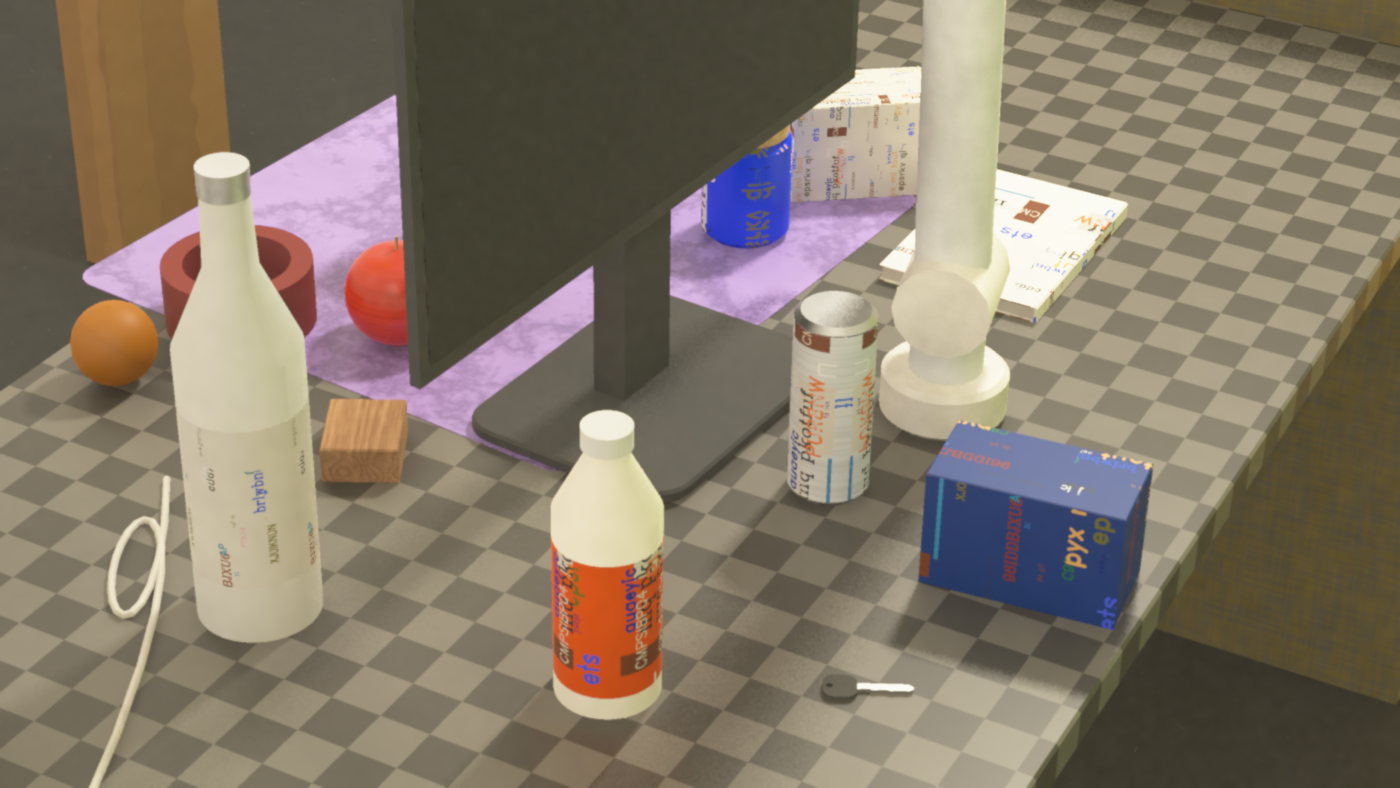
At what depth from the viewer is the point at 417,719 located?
5.120 ft

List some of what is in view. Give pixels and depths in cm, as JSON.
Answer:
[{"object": "monitor", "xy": [596, 180], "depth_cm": 169.0}, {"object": "ball", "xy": [114, 343], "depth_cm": 181.8}]

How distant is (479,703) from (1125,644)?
15.36 inches

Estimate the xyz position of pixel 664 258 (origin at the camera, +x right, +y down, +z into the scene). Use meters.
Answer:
(-0.024, -0.091, 1.817)

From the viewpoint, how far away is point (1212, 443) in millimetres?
1818

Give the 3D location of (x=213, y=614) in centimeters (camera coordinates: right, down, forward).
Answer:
(-29.0, 13.2, 161.7)

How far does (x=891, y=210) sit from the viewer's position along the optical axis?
2.084 meters

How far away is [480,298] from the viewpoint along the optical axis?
5.308 ft

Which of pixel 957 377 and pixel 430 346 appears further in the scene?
pixel 957 377

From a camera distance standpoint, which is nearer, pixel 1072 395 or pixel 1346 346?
pixel 1072 395

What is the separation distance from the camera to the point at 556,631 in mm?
1552

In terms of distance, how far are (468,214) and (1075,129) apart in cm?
77.5

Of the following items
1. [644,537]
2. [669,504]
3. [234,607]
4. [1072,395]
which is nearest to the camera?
[644,537]

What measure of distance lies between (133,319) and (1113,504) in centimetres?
67.5

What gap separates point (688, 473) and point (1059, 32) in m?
0.777

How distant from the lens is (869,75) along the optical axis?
2099 mm

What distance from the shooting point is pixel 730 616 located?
1648mm

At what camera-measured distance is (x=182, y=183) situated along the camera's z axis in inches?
133.60
